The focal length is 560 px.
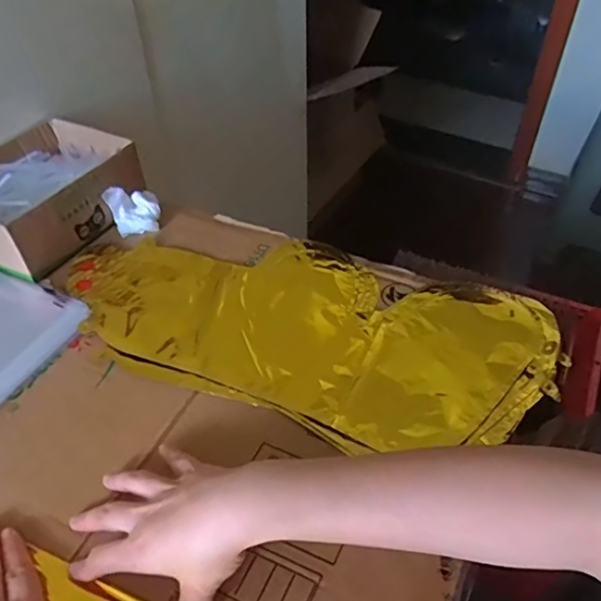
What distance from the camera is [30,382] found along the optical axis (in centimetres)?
49.5

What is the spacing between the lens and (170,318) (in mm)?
544

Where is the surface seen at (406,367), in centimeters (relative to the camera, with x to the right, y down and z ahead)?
(9.4, 6.0, 49.6)

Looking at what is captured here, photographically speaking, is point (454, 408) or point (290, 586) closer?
point (290, 586)

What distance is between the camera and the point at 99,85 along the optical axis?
2.514 ft

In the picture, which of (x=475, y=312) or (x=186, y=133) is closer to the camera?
(x=475, y=312)

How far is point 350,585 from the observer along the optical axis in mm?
371

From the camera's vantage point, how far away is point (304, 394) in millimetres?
477

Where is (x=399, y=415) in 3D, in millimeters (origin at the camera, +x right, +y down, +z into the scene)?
(83, 97, 464)

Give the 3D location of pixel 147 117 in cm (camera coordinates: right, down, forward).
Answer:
(-22.1, -26.3, 85.0)

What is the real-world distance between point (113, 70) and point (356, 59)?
1.133m

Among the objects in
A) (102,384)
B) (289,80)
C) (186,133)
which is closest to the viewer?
(102,384)

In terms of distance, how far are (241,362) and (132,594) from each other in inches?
7.91

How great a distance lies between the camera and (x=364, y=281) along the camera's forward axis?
0.581 meters

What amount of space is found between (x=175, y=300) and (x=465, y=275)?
59.0cm

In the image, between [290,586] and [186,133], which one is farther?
[186,133]

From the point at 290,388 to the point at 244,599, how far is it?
0.171 metres

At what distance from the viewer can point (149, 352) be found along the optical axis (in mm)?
512

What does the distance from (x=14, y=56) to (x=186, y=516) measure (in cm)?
60.8

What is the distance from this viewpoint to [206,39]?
1.562 metres

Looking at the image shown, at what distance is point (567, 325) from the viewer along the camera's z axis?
3.180 feet

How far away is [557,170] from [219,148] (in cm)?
135.7

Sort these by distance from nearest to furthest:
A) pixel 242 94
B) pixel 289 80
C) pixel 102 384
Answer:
1. pixel 102 384
2. pixel 289 80
3. pixel 242 94
